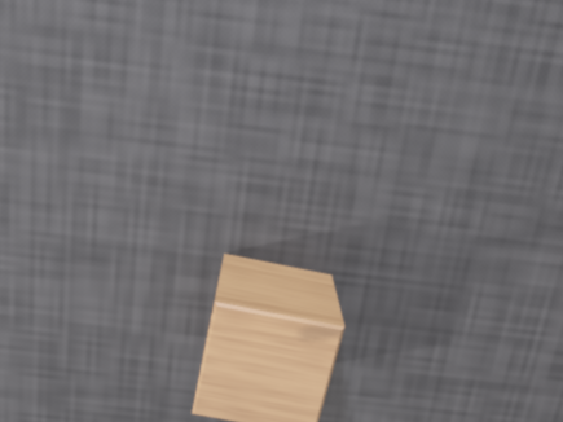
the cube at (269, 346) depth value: 8.3 inches
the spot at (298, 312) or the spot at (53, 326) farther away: the spot at (53, 326)
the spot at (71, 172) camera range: 9.3 inches
